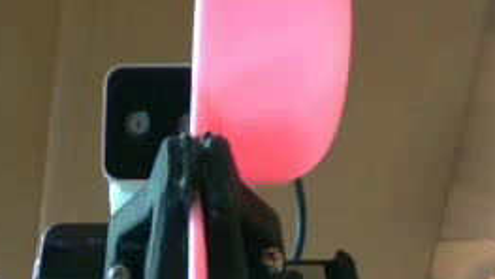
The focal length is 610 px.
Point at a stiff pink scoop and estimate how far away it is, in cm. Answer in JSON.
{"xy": [294, 17], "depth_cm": 13.7}
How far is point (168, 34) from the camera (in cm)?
89.5
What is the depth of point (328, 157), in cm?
91.1
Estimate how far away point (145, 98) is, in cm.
21.5
